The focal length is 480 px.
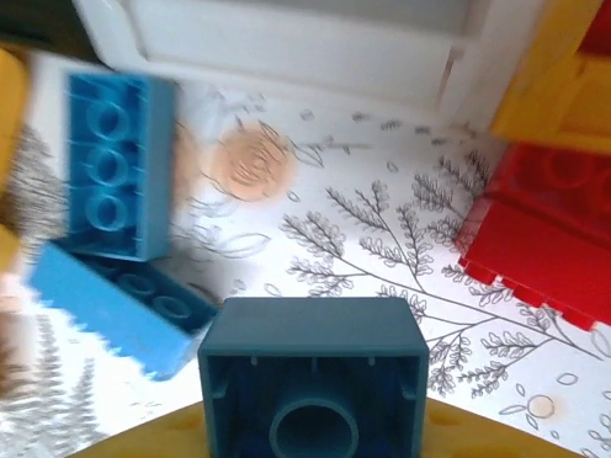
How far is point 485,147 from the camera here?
166 mm

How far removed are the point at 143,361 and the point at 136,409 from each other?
2.08 inches

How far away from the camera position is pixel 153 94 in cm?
16.4

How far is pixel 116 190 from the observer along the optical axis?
17.3 cm

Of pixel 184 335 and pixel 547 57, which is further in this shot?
pixel 184 335

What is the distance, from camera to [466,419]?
78 mm

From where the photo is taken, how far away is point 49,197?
199mm

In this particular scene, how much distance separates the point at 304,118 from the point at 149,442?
129mm

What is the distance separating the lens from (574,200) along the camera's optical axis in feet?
0.46

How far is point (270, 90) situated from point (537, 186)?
0.08m

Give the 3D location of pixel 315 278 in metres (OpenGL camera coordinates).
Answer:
(0.004, -0.019, -0.182)

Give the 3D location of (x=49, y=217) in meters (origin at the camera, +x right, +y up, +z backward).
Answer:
(-0.107, 0.005, -0.200)

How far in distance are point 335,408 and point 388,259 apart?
0.369 ft

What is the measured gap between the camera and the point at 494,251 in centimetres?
13.9

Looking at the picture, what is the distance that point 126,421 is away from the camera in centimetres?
20.5

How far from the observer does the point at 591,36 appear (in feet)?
0.42

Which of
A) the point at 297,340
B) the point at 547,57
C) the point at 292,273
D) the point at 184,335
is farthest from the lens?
the point at 292,273

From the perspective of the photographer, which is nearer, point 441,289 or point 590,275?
point 590,275

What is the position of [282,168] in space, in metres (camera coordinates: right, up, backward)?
(-0.008, 0.023, -0.180)

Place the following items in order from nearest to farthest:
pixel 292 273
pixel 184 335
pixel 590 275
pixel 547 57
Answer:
1. pixel 547 57
2. pixel 590 275
3. pixel 184 335
4. pixel 292 273

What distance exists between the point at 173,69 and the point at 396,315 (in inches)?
4.33

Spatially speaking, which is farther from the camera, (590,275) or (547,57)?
(590,275)

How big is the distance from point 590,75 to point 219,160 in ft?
0.40
